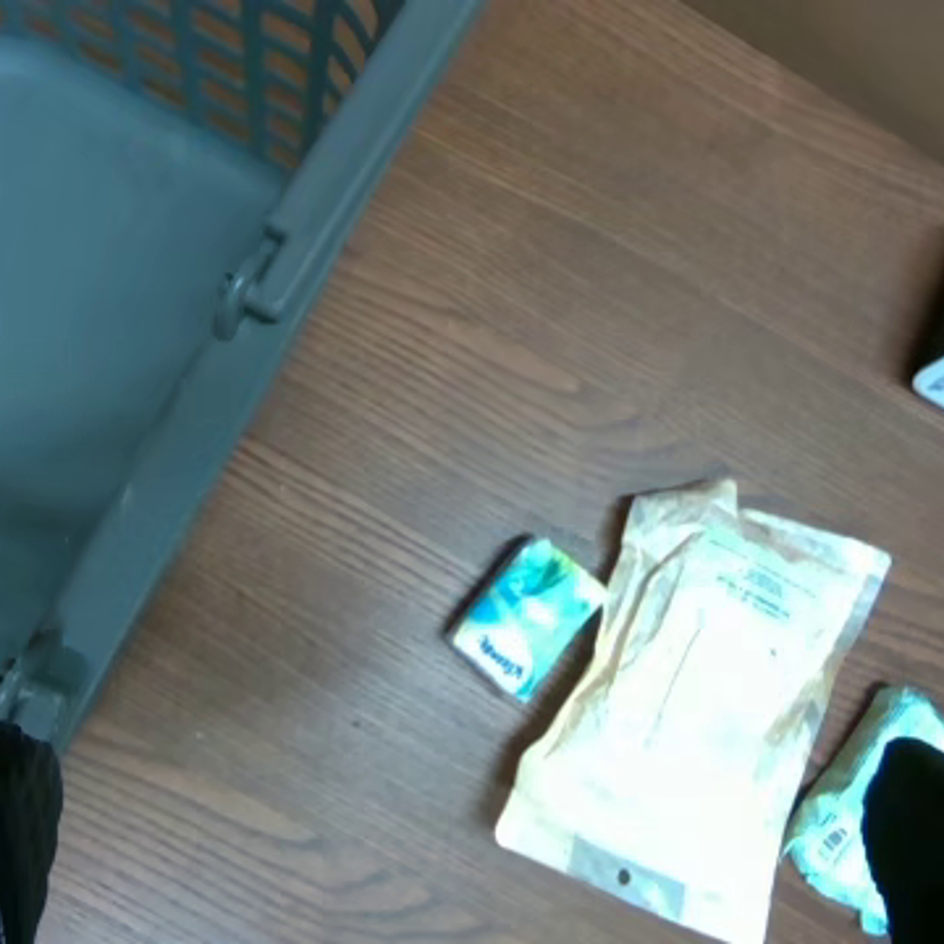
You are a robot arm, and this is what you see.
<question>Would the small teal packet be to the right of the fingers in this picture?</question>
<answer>Yes.</answer>
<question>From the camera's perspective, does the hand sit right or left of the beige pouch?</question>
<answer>Left.</answer>
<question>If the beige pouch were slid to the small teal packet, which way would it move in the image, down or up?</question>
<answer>Up.</answer>
